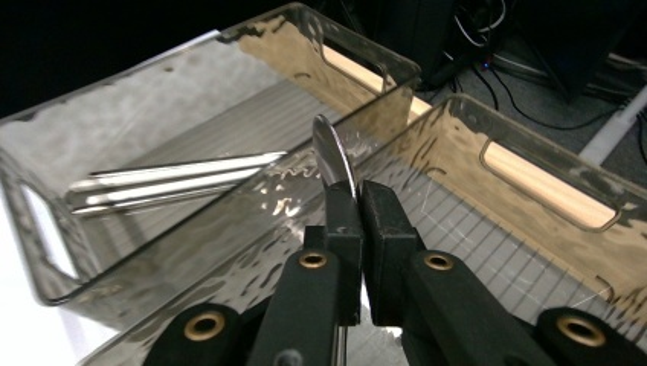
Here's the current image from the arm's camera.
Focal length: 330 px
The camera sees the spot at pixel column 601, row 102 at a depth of 128.6cm.
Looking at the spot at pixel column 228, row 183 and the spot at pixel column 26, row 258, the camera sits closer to the spot at pixel column 26, row 258.
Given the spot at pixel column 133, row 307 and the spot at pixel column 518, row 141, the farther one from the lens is the spot at pixel column 518, row 141.
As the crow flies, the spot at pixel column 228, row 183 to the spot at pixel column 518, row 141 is 21.6cm.
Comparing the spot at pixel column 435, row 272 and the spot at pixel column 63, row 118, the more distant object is the spot at pixel column 63, row 118.
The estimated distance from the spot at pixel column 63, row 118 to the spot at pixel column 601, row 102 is 167.3cm.
